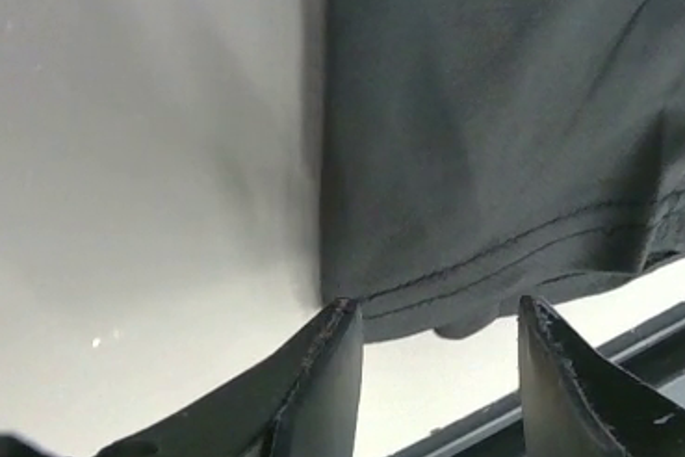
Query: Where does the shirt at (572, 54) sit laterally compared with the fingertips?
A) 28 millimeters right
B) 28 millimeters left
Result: A
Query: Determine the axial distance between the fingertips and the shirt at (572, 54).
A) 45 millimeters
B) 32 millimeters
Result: A
